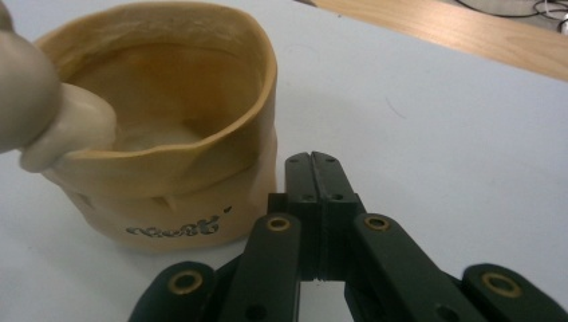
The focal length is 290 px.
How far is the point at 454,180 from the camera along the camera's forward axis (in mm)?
153

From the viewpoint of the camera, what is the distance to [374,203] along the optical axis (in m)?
0.146

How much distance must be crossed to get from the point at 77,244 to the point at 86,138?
92mm

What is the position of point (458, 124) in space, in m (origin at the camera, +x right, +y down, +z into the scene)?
(0.104, -0.022, 0.172)

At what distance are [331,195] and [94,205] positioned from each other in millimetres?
73

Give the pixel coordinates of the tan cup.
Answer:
[166,134]

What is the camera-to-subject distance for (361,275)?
6.9cm

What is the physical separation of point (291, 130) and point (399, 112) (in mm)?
68

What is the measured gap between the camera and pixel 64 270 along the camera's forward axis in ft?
0.422

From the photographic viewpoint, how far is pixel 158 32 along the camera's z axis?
109mm

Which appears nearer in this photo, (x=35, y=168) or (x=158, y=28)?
(x=35, y=168)

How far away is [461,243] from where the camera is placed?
136 mm

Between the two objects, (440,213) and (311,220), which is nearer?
(311,220)

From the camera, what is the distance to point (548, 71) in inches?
9.01

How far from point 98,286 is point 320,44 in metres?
0.193

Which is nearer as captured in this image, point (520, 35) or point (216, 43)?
point (216, 43)

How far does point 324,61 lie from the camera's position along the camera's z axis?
200mm

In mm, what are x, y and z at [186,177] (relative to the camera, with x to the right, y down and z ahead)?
(-26, 5, 79)
